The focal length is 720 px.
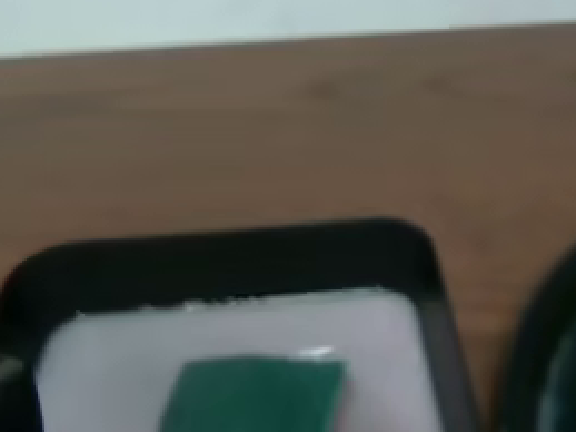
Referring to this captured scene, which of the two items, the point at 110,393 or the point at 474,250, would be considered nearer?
the point at 110,393

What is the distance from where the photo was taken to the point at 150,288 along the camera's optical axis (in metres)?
0.345

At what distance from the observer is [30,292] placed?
13.00 inches

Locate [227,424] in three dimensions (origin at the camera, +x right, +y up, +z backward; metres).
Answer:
(-0.021, -0.072, -0.261)

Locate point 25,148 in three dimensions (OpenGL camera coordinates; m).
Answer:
(-0.179, 0.047, -0.498)

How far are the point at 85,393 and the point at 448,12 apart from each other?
42.0 centimetres

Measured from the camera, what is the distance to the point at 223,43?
0.608m

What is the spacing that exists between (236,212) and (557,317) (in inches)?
7.19

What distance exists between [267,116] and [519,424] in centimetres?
28.7

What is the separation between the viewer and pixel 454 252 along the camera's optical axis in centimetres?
36.8

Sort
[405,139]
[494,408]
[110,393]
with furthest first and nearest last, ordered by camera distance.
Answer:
[405,139] > [110,393] > [494,408]

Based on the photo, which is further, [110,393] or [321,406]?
[110,393]

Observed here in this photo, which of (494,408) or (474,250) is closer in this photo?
(494,408)

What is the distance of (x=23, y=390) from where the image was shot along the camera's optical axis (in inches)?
3.72

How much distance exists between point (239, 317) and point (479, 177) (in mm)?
169

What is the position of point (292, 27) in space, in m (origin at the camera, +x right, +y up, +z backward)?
(0.004, 0.158, -0.595)

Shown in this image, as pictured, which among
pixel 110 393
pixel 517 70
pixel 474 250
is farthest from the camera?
pixel 517 70

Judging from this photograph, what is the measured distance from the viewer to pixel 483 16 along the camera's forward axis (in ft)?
1.907

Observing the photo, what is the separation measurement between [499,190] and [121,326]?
0.216 m

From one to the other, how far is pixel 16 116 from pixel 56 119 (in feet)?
0.112

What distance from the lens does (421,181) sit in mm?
420

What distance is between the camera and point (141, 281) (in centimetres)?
34.3

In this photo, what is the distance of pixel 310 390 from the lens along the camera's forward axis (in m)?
0.271
